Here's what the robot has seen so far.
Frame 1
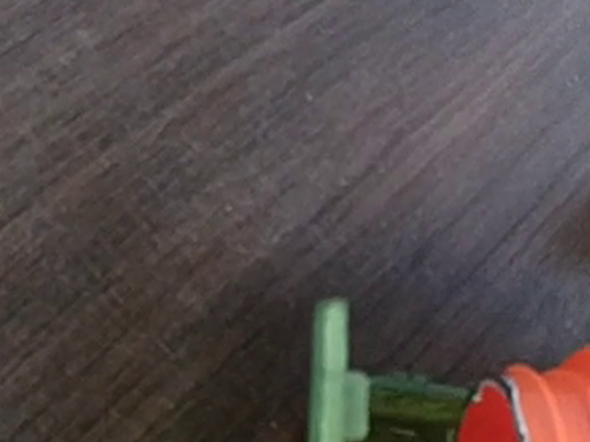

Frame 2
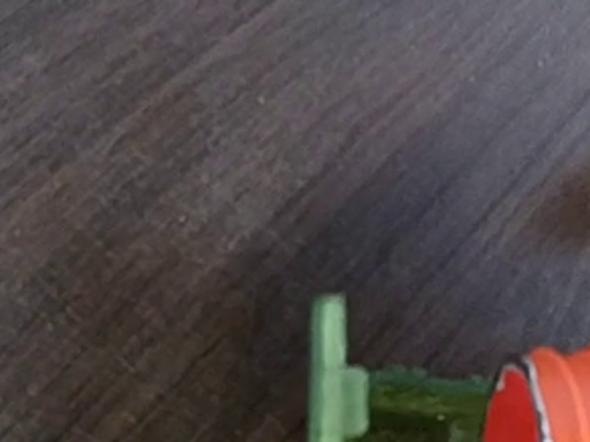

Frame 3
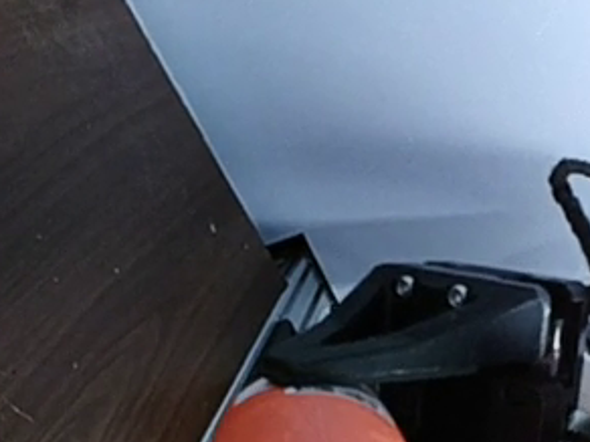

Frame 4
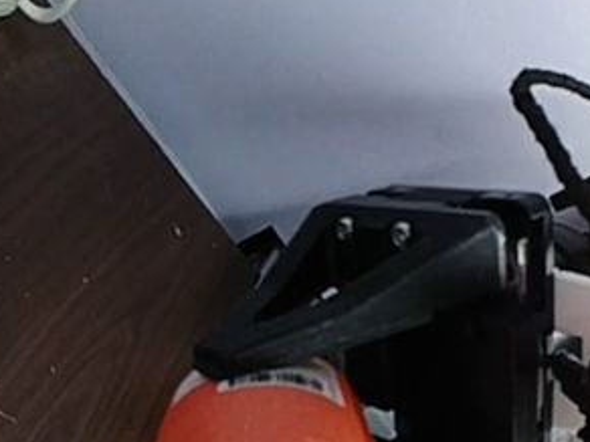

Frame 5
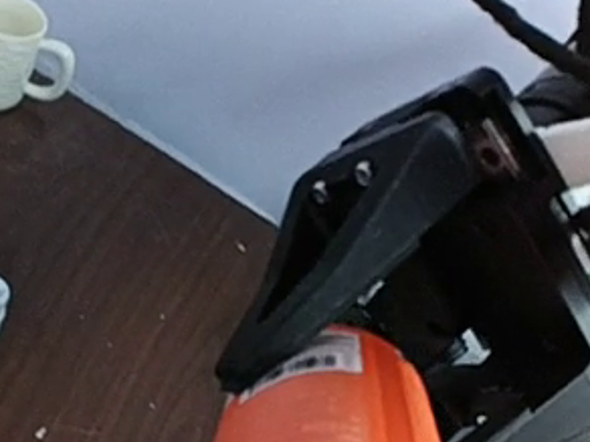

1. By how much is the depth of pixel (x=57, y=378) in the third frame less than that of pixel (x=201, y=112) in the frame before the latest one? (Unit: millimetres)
335 mm
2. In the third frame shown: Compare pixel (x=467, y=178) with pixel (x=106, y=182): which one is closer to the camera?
pixel (x=106, y=182)
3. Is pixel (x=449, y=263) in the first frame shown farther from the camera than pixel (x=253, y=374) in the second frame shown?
yes
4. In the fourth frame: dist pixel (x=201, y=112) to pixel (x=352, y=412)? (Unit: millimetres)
626 mm
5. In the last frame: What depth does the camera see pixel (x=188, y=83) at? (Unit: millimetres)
740 mm
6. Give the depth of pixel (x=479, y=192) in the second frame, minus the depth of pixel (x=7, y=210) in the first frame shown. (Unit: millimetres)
45 mm
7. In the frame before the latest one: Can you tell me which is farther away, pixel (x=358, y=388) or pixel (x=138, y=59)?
pixel (x=138, y=59)
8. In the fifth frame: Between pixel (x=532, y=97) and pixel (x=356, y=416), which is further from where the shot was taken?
pixel (x=532, y=97)
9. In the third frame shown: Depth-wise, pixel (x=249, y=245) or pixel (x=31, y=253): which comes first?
pixel (x=31, y=253)
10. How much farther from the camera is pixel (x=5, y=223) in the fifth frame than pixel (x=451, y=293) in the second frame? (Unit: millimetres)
371 mm
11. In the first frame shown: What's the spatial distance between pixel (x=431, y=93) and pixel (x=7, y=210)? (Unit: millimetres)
108 mm
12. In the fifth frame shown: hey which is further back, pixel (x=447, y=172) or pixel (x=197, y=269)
pixel (x=197, y=269)
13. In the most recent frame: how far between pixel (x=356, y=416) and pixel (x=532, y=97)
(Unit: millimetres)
146 mm
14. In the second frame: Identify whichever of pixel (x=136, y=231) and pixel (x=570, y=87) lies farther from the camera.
pixel (x=570, y=87)
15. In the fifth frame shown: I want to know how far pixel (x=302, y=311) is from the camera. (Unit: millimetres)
151 mm
